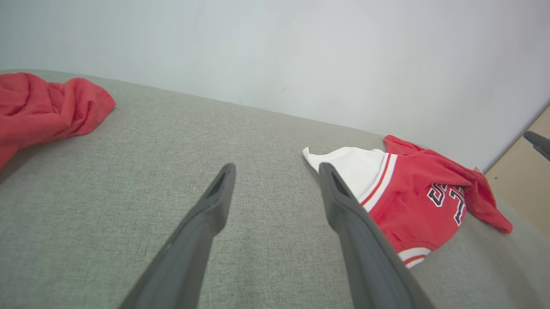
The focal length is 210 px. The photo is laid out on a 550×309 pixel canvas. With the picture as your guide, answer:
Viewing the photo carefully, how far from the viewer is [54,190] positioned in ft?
0.51

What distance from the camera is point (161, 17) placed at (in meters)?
0.48

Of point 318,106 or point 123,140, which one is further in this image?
point 318,106

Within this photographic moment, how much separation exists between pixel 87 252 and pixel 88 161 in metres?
0.09

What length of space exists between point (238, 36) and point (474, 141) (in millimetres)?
1096

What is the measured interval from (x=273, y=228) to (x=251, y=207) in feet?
0.10

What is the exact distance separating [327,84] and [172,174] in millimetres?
584

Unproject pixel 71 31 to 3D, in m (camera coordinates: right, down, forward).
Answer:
(-0.482, -0.313, 0.459)

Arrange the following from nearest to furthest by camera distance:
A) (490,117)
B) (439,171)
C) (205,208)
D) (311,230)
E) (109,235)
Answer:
(205,208) < (109,235) < (311,230) < (439,171) < (490,117)

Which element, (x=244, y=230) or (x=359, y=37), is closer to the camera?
(x=244, y=230)

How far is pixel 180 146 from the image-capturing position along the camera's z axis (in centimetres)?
23.8

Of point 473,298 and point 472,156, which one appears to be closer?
point 473,298

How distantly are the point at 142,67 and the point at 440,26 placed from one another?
0.88m

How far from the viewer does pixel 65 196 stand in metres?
0.15

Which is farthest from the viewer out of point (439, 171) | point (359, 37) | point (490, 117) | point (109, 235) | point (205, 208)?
point (490, 117)

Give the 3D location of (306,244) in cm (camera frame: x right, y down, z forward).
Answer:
(2.9, 7.4, 18.9)

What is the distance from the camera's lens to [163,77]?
0.56m

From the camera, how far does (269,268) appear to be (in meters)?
0.16

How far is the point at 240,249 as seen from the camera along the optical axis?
16.7 centimetres

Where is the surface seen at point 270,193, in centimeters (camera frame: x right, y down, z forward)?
(-0.5, 3.2, 22.0)

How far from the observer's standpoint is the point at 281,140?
12.53 inches

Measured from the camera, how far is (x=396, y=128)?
0.80 metres

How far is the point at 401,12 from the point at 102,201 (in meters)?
0.80
